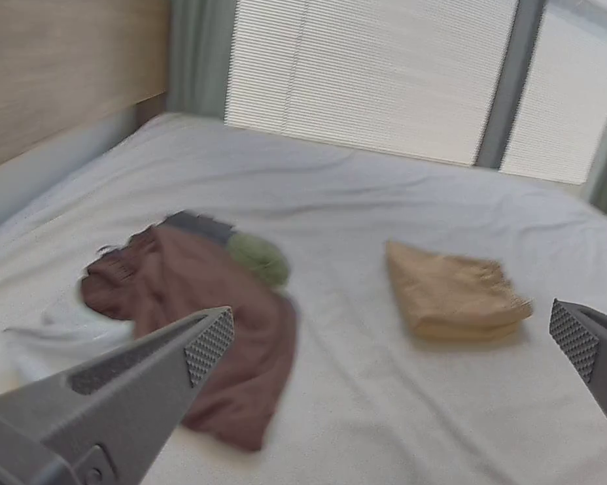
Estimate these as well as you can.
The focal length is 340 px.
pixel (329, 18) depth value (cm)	127
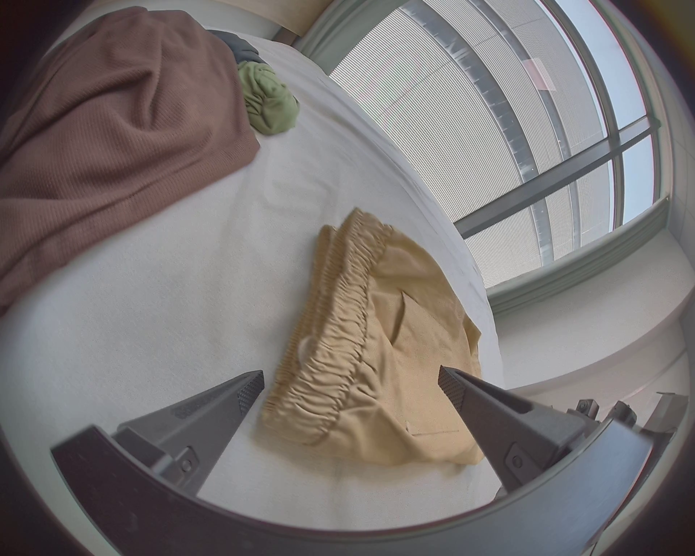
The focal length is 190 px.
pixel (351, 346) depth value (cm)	9
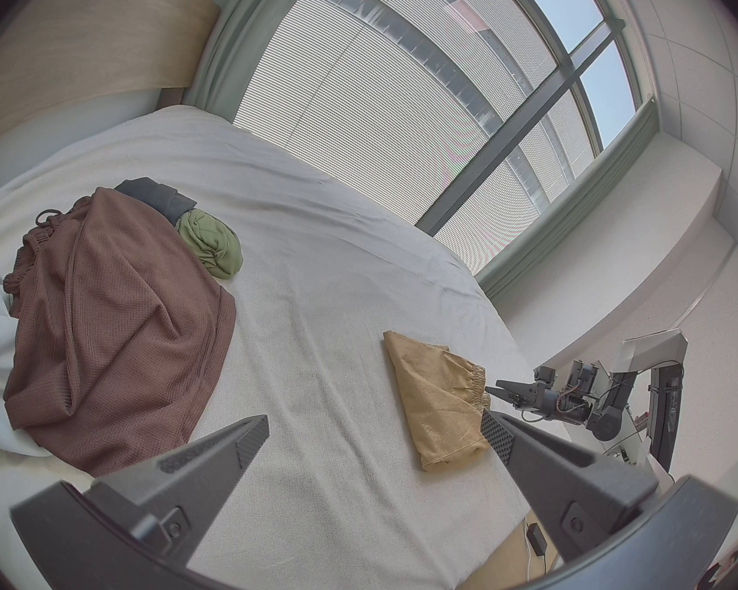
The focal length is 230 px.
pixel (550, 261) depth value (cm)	175
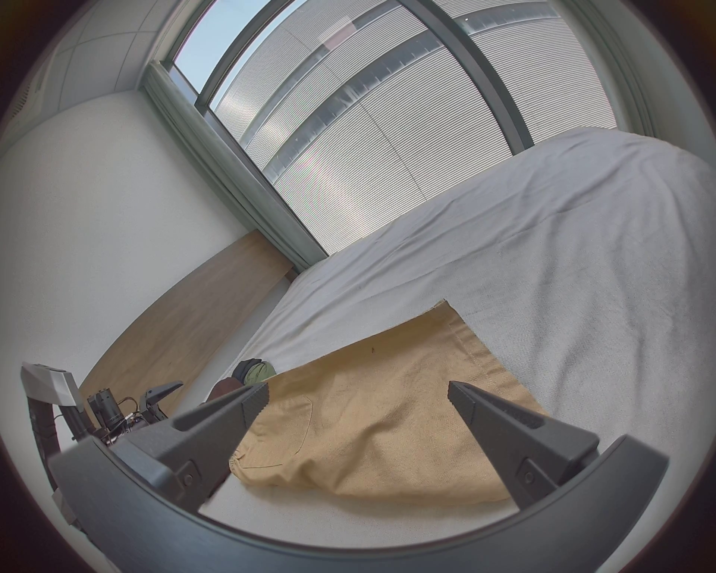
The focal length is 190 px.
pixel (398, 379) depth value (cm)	23
